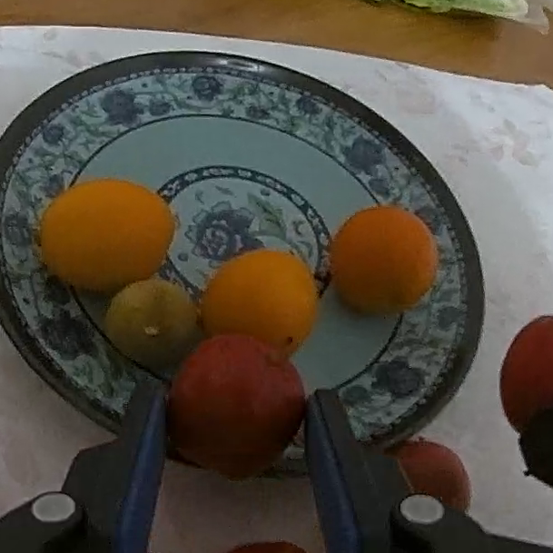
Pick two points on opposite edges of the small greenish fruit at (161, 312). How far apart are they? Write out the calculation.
True span ~ 2.4 cm
Edge pixels: (123, 355), (183, 288)
Apparent span = sqrt((183 - 123)**2 + (355 - 288)**2) = 90 px
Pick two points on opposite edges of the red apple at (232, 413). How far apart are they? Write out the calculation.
True span ~ 3.1 cm
Edge pixels: (213, 471), (257, 339)
Apparent span = sqrt((257 - 213)**2 + (471 - 339)**2) = 139 px
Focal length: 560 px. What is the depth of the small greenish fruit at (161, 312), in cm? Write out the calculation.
Depth = focal length * true span / apparent span = 560 * 2.4 / 90 = 14.9 cm
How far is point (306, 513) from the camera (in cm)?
14.3
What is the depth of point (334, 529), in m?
0.084
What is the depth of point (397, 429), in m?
0.147
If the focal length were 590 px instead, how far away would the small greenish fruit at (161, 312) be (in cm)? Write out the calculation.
Depth = focal length * true span / apparent span = 590 * 2.4 / 90 = 15.7 cm
